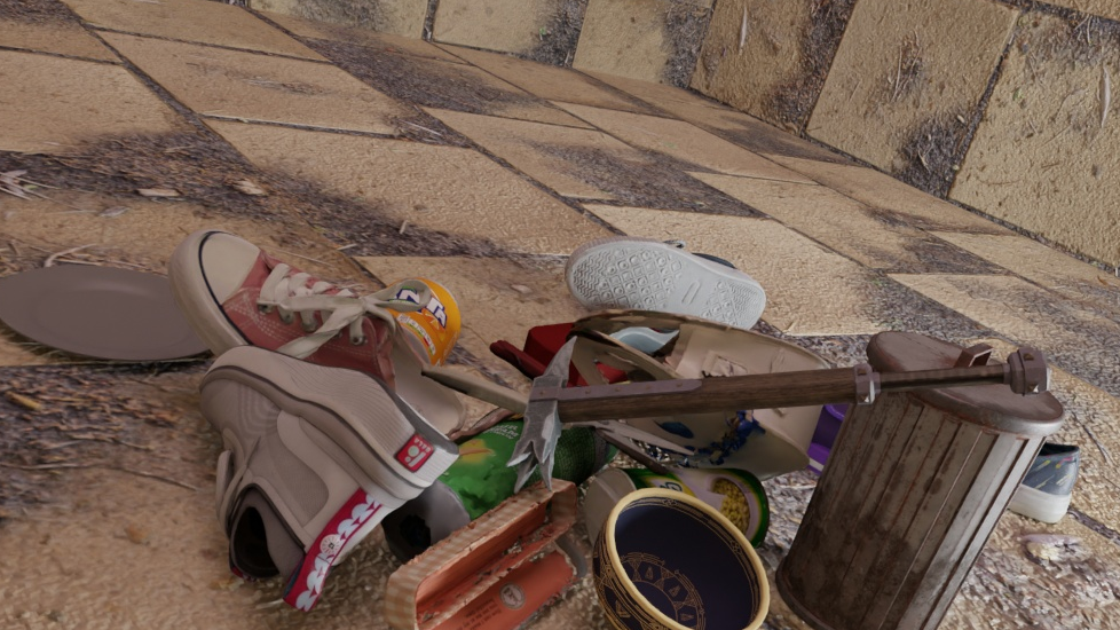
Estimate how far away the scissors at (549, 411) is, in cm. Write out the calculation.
Opposite edges: (424, 370), (699, 389)
Physical size across the view ≈ 19.7 cm
Size in pixels = sqrt((699 - 424)^2 + (389 - 370)^2) = 276 px
Focal length ≈ 1050 px
Depth = focal length * physical size / size in pixels = 1050 * 19.7 / 276 = 74.9 cm
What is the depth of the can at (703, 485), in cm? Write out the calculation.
Opposite edges: (581, 505), (769, 510)
Physical size across the view ≈ 13.4 cm
Size in pixels = sqrt((769 - 581)^2 + (510 - 505)^2) = 188 px
Depth = focal length * physical size / size in pixels = 1050 * 13.4 / 188 = 74.8 cm
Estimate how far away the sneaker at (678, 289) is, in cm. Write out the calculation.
Opposite edges: (565, 266), (764, 291)
Physical size across the view ≈ 20.8 cm
Size in pixels = sqrt((764 - 565)^2 + (291 - 266)^2) = 201 px
Depth = focal length * physical size / size in pixels = 1050 * 20.8 / 201 = 108.7 cm
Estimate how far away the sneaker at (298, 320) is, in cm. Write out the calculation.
Opposite edges: (176, 248), (454, 344)
Physical size across the view ≈ 20.9 cm
Size in pixels = sqrt((454 - 176)^2 + (344 - 248)^2) = 294 px
Depth = focal length * physical size / size in pixels = 1050 * 20.9 / 294 = 74.6 cm
